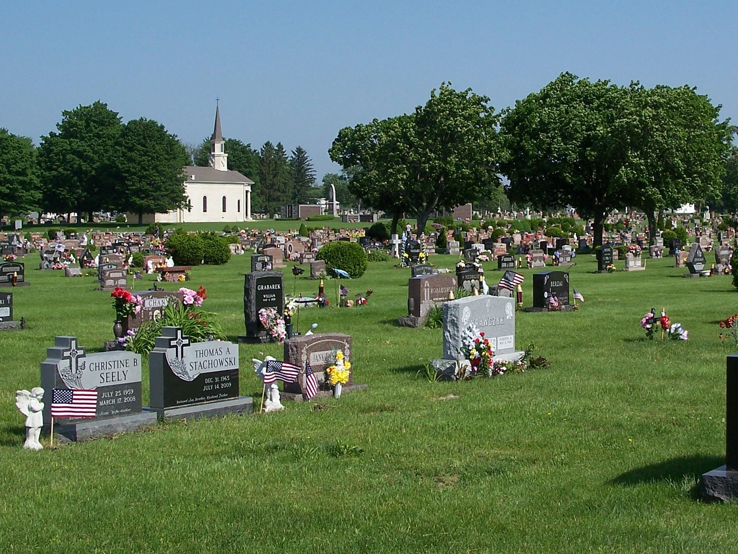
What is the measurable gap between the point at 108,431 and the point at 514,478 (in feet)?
17.6

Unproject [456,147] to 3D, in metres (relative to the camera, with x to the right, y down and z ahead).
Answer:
(5.76, -8.51, 67.59)

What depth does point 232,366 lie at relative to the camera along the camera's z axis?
1419cm

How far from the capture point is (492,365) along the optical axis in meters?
16.5

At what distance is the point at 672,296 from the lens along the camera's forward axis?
3094 centimetres

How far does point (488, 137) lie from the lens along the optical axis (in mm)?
67011

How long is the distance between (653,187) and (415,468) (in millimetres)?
46273

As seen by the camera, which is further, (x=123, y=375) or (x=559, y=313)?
(x=559, y=313)

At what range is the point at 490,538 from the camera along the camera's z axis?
26.1 feet

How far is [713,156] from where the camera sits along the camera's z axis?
56.8 meters

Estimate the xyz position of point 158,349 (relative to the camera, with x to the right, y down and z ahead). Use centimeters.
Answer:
(-267, 92, 1357)

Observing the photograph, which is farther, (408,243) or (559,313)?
(408,243)

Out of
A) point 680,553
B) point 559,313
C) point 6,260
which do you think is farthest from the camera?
point 6,260

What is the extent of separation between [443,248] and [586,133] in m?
10.2

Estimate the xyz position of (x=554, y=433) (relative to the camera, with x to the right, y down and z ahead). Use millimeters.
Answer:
(2120, 1780, 11800)

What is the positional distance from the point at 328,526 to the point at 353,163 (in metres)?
68.9

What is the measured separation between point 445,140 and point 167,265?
93.0 ft

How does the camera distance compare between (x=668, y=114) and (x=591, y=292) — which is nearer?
(x=591, y=292)

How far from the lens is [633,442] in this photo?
11064 mm

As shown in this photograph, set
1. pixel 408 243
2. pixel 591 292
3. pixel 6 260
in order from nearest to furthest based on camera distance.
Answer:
pixel 591 292 → pixel 6 260 → pixel 408 243

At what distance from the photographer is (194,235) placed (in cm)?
5237

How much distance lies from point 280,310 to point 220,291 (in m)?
13.3

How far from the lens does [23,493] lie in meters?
9.93
